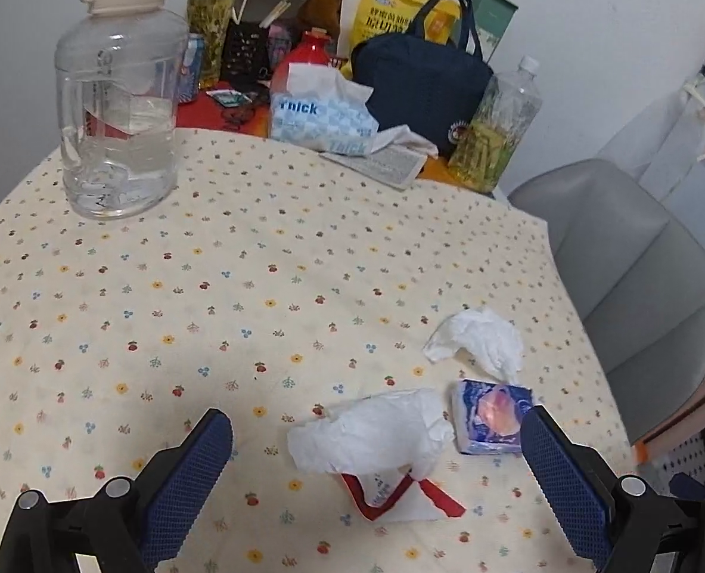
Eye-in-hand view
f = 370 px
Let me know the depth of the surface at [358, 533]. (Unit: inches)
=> About 6.6 in.
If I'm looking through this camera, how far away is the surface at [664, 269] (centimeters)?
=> The surface at [664, 269] sits about 45.7 cm away.
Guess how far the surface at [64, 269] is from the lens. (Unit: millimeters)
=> The surface at [64, 269] sits about 226 mm away.
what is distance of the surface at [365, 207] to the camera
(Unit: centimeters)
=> About 39.5 cm.
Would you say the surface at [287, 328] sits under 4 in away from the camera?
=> No
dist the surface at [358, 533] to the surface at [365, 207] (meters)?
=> 0.317 m
